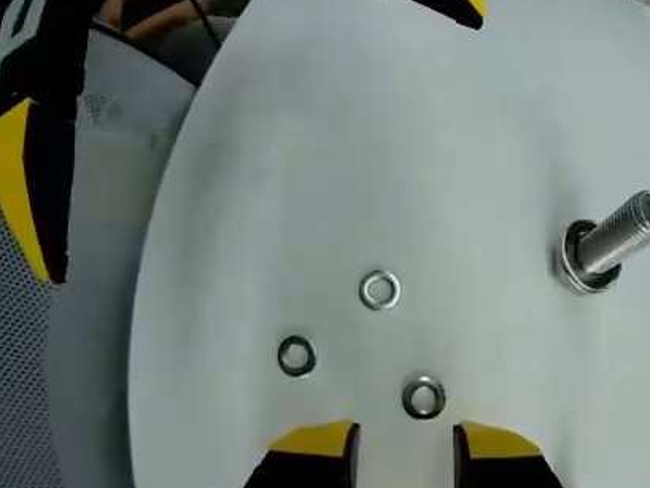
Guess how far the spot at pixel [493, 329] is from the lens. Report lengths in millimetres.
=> 134mm.
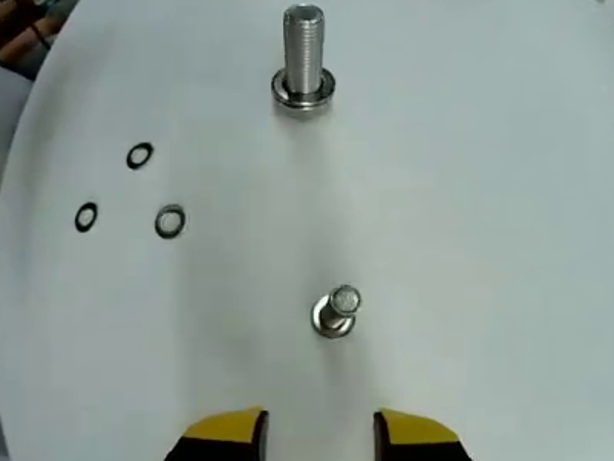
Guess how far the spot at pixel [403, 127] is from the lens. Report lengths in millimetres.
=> 182mm.
